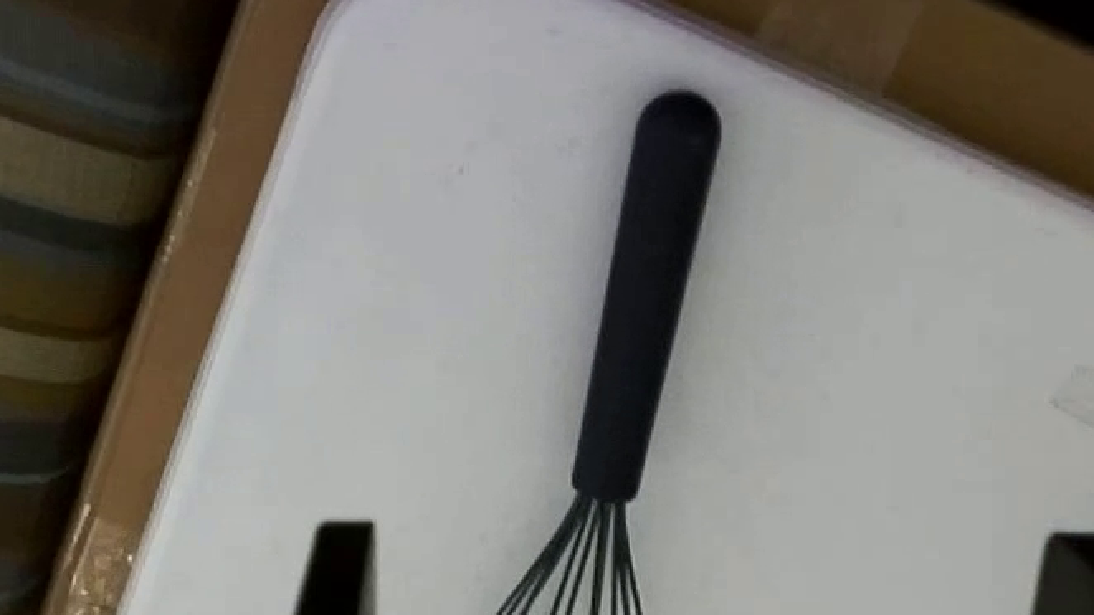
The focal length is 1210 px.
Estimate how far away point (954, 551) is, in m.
0.434
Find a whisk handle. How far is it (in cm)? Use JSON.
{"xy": [676, 126], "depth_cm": 34.3}
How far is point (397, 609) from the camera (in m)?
0.430
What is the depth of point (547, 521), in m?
0.418
